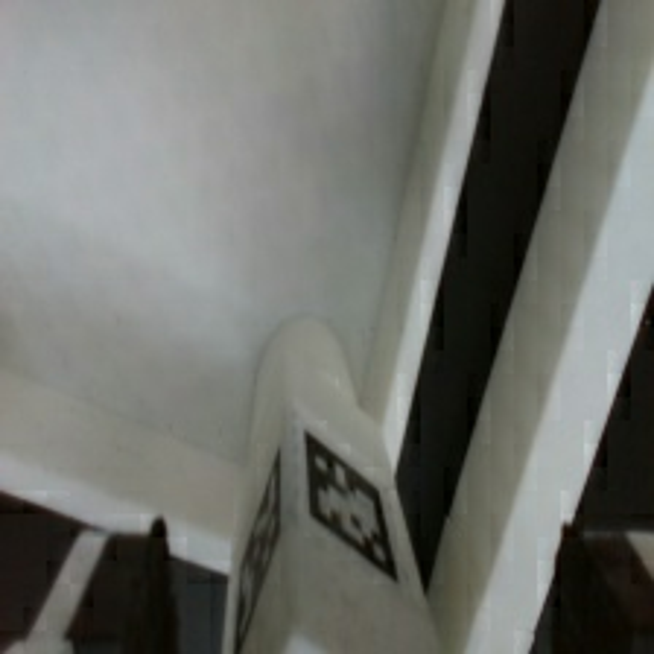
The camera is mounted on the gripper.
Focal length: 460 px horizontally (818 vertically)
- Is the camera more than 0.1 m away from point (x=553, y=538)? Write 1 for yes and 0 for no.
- 1
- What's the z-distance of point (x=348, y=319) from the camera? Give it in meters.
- Somewhere near 0.152 m.
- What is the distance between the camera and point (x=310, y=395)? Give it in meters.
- Roughly 0.113 m.
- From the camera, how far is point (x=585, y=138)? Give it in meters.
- The depth is 0.141 m.
